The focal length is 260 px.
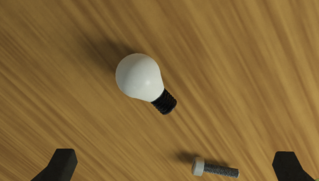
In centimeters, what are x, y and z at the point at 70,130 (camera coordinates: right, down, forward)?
(-7.3, 3.3, 21.4)

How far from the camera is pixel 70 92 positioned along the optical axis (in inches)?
7.58

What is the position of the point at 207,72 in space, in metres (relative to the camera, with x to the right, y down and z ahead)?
(0.032, -0.012, 0.172)

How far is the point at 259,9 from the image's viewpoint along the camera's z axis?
146 mm

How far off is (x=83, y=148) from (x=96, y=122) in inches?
1.36

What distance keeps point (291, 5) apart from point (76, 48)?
134mm

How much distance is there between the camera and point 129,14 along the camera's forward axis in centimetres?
15.6

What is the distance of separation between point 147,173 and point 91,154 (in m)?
0.053

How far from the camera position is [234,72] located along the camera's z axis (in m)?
0.170

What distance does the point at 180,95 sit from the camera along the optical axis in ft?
0.604

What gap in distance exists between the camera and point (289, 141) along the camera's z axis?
19.8cm

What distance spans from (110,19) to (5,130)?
140 mm

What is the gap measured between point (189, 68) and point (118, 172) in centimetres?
12.7

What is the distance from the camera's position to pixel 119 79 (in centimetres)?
15.3

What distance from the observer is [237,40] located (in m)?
0.157

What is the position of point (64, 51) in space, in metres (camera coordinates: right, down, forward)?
(-0.063, -0.026, 0.174)

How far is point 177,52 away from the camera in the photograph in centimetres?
16.6
